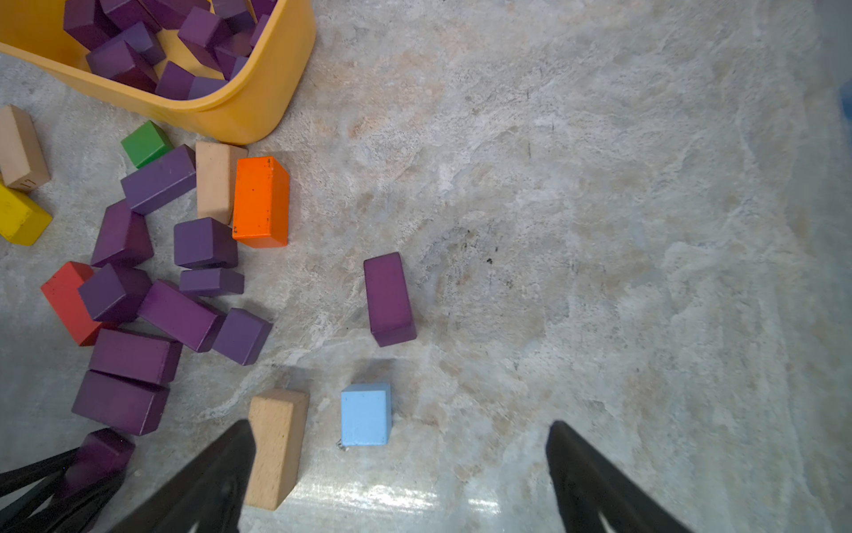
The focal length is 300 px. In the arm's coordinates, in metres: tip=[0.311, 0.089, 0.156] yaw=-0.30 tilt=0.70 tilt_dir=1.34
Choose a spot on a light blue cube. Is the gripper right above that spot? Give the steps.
Light blue cube: at (367, 415)
Going straight down, the gripper lands at: (419, 380)
Error right in the picture ≈ -0.035 m
Error up in the picture ≈ -0.018 m
Picture right, in the arm's axes = (cos(yaw), sin(yaw)) = (cos(-0.30), sin(-0.30)) = (0.955, -0.296)
Picture up, in the arm's axes = (-sin(yaw), cos(yaw)) = (0.296, 0.955)
Move = error right × picture right + error up × picture up = -0.035 × (0.955, -0.296) + (-0.018) × (0.296, 0.955) = (-0.039, -0.007) m
Goal = tip + move = (0.311, 0.089) + (-0.039, -0.007) = (0.272, 0.082) m
Length of the move = √((-0.039)² + (-0.007)²) = 0.040 m
Lined up (within 0.02 m)? 0.040 ≥ 0.02, so no
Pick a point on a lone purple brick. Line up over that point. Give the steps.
Lone purple brick: at (390, 298)
Going straight down, the gripper lands at: (419, 380)
Error right in the picture ≈ -0.022 m
Error up in the picture ≈ 0.058 m
Picture right, in the arm's axes = (cos(yaw), sin(yaw)) = (cos(-0.30), sin(-0.30)) = (0.955, -0.296)
Picture up, in the arm's axes = (-sin(yaw), cos(yaw)) = (0.296, 0.955)
Move = error right × picture right + error up × picture up = -0.022 × (0.955, -0.296) + 0.058 × (0.296, 0.955) = (-0.004, 0.062) m
Goal = tip + move = (0.311, 0.089) + (-0.004, 0.062) = (0.307, 0.151) m
Length of the move = √((-0.004)² + 0.062²) = 0.062 m
Lined up to begin with (within 0.02 m)? 0.062 ≥ 0.02, so no
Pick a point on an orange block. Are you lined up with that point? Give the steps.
Orange block: at (262, 203)
Going straight down, the gripper lands at: (419, 380)
Error right in the picture ≈ -0.123 m
Error up in the picture ≈ 0.125 m
Picture right, in the arm's axes = (cos(yaw), sin(yaw)) = (cos(-0.30), sin(-0.30)) = (0.955, -0.296)
Picture up, in the arm's axes = (-sin(yaw), cos(yaw)) = (0.296, 0.955)
Move = error right × picture right + error up × picture up = -0.123 × (0.955, -0.296) + 0.125 × (0.296, 0.955) = (-0.080, 0.156) m
Goal = tip + move = (0.311, 0.089) + (-0.080, 0.156) = (0.231, 0.245) m
Length of the move = √((-0.080)² + 0.156²) = 0.175 m
Lined up (within 0.02 m)? 0.175 ≥ 0.02, so no
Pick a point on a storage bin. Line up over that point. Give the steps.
Storage bin: at (258, 105)
Going straight down, the gripper lands at: (419, 380)
Error right in the picture ≈ -0.125 m
Error up in the picture ≈ 0.196 m
Picture right, in the arm's axes = (cos(yaw), sin(yaw)) = (cos(-0.30), sin(-0.30)) = (0.955, -0.296)
Picture up, in the arm's axes = (-sin(yaw), cos(yaw)) = (0.296, 0.955)
Move = error right × picture right + error up × picture up = -0.125 × (0.955, -0.296) + 0.196 × (0.296, 0.955) = (-0.061, 0.224) m
Goal = tip + move = (0.311, 0.089) + (-0.061, 0.224) = (0.250, 0.313) m
Length of the move = √((-0.061)² + 0.224²) = 0.232 m
Lined up to begin with (within 0.02 m)? 0.232 ≥ 0.02, so no
